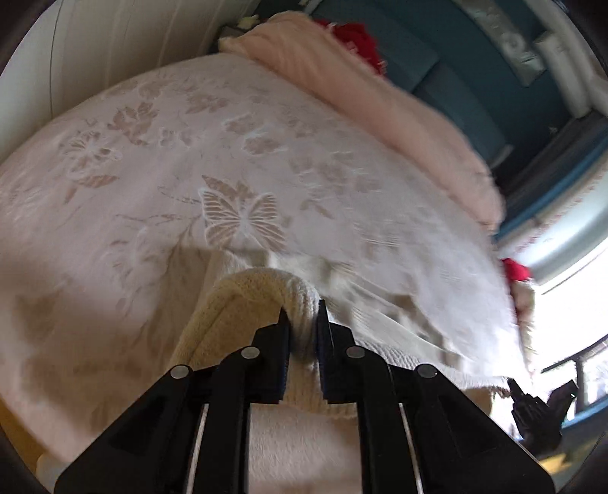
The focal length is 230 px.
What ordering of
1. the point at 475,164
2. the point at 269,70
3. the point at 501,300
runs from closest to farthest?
the point at 269,70, the point at 501,300, the point at 475,164

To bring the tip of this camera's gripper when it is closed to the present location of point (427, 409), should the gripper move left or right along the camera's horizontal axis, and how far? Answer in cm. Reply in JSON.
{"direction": "right", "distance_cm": 3.6}

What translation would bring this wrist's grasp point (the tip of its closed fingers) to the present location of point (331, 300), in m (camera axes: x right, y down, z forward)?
(0.036, 0.033, 0.169)

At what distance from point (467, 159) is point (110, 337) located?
1.611m

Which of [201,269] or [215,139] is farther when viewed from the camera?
[215,139]

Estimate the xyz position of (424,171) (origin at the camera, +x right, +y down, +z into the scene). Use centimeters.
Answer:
(54.8, -34.4, 92.1)

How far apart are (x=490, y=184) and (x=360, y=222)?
142.9 centimetres

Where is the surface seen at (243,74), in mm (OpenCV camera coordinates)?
(-178, -517, 543)

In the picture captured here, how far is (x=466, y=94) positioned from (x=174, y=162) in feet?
6.430

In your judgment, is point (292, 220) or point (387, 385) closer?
point (387, 385)

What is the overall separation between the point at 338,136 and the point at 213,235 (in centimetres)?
50.4

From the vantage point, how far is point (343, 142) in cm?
60.6

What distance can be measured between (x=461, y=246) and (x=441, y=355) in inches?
21.98

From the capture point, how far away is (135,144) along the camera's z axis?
10.26 inches

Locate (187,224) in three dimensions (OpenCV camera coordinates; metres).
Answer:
(-0.141, -0.029, 0.261)

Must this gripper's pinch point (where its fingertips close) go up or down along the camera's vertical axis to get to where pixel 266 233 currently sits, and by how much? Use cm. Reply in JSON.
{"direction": "up", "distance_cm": 5.5}

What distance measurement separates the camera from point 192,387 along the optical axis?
0.205 feet

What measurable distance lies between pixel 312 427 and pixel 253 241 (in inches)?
9.66

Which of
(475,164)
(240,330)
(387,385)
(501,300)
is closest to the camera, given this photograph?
(387,385)

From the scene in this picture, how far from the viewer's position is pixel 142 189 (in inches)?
9.54

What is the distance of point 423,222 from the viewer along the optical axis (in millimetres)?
626

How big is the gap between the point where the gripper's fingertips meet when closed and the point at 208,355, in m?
0.067

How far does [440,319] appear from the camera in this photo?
1.443ft

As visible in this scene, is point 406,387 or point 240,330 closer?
point 406,387

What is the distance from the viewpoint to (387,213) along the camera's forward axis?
526 mm

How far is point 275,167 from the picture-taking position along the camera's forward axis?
0.398 m

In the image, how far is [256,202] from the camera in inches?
13.22
